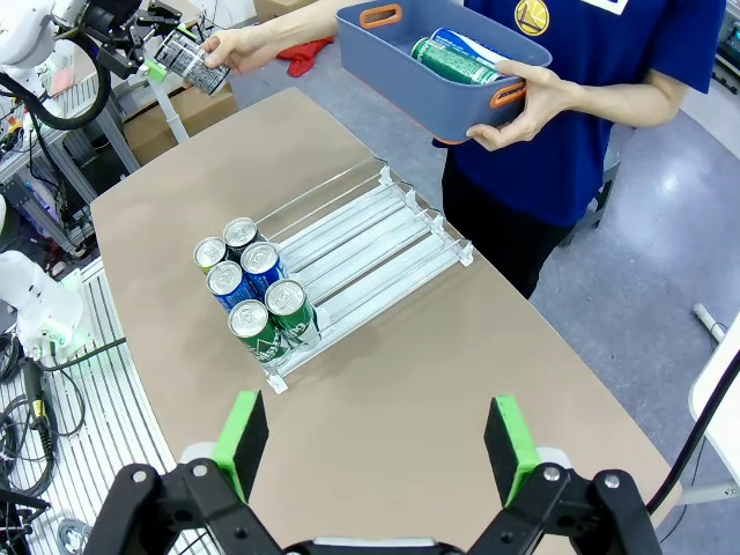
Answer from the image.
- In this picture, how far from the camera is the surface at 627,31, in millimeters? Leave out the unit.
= 394
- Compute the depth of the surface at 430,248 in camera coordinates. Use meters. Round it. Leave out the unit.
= 0.69
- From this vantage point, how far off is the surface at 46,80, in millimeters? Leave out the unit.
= 1420
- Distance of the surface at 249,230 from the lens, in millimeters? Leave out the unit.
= 589
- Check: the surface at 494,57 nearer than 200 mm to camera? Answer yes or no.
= no
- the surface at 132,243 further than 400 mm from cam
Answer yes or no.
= yes
